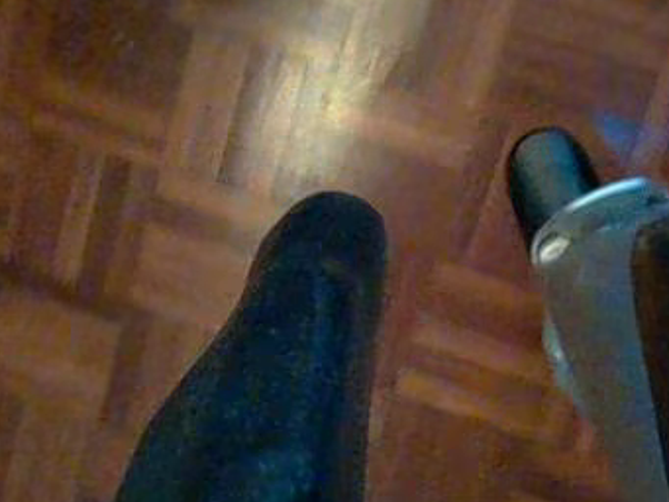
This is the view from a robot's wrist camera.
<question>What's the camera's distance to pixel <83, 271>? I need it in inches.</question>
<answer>29.7 inches</answer>
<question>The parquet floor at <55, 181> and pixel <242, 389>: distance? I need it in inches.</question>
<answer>28.5 inches</answer>
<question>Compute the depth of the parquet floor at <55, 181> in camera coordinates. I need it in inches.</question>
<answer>29.3 inches</answer>
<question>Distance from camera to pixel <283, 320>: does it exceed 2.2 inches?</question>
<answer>yes</answer>
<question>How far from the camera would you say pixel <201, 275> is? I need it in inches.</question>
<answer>28.7 inches</answer>
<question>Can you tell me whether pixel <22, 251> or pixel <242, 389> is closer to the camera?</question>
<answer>pixel <242, 389></answer>
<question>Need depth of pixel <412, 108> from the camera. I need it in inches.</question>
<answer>25.9 inches</answer>
